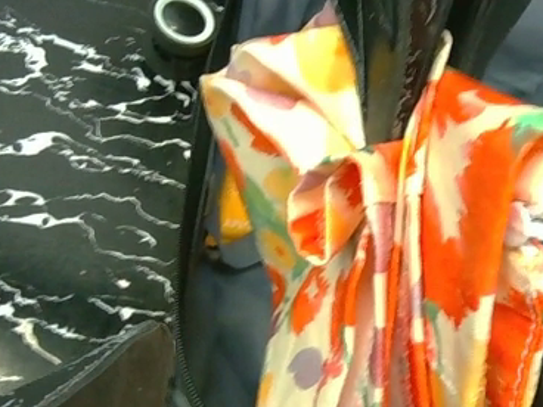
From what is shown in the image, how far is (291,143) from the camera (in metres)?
0.170

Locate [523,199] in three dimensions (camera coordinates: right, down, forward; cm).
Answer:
(4.5, -0.1, 10.1)

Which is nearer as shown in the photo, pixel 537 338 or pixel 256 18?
pixel 537 338

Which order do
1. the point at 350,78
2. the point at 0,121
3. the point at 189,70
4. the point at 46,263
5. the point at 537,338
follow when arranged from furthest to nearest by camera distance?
the point at 189,70, the point at 0,121, the point at 46,263, the point at 350,78, the point at 537,338

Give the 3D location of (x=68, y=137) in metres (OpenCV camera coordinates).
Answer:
(-0.145, -0.046, 0.443)

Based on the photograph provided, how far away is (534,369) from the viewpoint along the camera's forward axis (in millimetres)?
101

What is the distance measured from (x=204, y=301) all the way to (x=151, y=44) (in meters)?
0.275

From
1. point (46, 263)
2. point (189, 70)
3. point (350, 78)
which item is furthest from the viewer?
point (189, 70)

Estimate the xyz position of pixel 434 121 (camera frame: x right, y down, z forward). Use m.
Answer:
(0.037, -0.019, 0.130)

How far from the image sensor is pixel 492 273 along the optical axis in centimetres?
10.0

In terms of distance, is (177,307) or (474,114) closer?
(474,114)

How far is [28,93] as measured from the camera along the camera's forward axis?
0.453 m

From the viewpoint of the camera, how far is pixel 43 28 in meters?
0.491

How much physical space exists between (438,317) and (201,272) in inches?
8.87

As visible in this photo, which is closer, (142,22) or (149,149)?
(149,149)

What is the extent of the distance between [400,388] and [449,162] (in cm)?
4.8

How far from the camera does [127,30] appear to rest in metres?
0.518

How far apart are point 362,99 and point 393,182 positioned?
0.119 feet

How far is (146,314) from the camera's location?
0.386 metres

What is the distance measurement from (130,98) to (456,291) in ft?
1.350

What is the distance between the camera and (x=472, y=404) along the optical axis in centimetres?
10.0

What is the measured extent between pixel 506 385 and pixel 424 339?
0.060 feet

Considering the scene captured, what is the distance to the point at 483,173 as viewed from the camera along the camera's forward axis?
0.346ft
